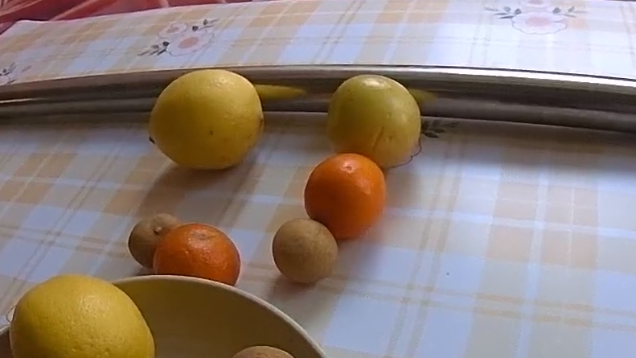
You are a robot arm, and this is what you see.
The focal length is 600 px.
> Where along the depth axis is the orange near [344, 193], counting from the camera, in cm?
25.4cm
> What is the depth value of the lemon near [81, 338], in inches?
8.0in
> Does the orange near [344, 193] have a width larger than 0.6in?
yes
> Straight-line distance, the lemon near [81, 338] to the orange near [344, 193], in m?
0.123m
